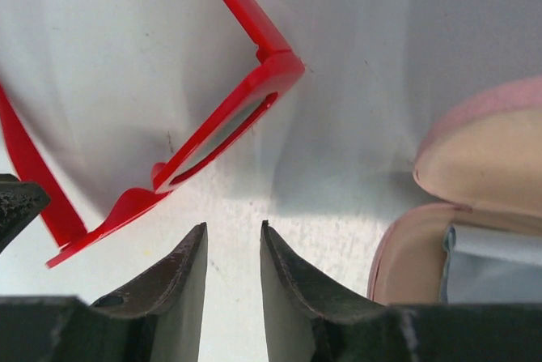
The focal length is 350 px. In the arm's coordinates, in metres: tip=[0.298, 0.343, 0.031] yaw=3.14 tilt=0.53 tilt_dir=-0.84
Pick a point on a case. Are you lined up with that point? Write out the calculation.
Case: at (497, 154)
Spot straight below the gripper: (246, 213)
Offset right in the image ≈ 0.088 m
Offset up in the image ≈ 0.044 m
Image right, in the arm's axes = (cos(yaw), sin(yaw)) = (cos(3.14), sin(3.14)) = (-1.000, 0.002)
Image up, in the arm's axes = (-sin(yaw), cos(yaw)) = (-0.002, -1.000)
Move = offset right × image right + offset up × image up = 0.088 × (-1.000, 0.002) + 0.044 × (-0.002, -1.000) = (-0.088, -0.044) m
Target = tip + move = (0.298, 0.343) + (-0.088, -0.044) = (0.210, 0.299) m
Distance to move = √((-0.088)² + (-0.044)²) = 0.098 m
Lined up (within 0.02 m)? 0.098 ≥ 0.02, so no
